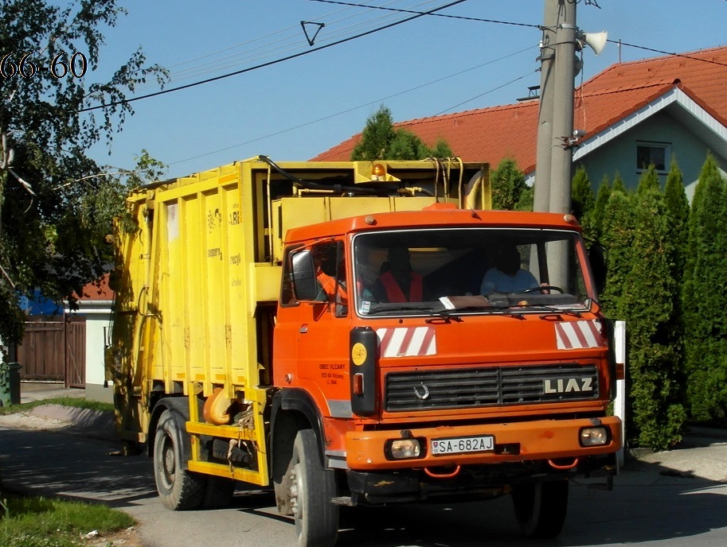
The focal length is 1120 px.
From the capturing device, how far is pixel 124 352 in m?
13.2

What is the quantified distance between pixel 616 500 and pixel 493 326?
4224mm

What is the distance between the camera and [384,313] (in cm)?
806

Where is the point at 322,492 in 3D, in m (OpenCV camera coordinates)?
(-0.31, 1.65, 8.44)

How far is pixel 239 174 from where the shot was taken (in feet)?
32.3

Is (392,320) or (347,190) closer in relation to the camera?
(392,320)

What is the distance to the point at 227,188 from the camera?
10.2m

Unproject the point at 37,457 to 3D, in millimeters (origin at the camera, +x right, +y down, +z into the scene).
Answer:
(-4833, 2736, 16676)

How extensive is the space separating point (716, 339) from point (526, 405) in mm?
9898

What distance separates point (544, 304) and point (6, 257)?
5129 millimetres

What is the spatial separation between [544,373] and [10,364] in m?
20.7

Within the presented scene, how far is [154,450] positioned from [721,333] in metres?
9.15

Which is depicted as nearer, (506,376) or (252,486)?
(506,376)

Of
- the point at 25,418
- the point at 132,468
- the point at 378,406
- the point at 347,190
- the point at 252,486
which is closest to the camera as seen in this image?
the point at 378,406

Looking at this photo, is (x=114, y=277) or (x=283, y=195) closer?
(x=283, y=195)

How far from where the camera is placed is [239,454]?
1010cm

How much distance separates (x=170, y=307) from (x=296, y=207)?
9.21 feet

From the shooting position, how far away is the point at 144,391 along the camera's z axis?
41.7 ft

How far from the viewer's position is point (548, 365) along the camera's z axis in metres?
8.17

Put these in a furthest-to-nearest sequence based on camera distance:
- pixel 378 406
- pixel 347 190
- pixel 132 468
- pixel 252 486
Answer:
pixel 132 468, pixel 252 486, pixel 347 190, pixel 378 406

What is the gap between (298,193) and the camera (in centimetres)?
996

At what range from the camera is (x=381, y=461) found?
25.2 feet

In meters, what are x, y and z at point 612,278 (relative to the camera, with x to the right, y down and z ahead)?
(3.14, 0.07, 14.16)
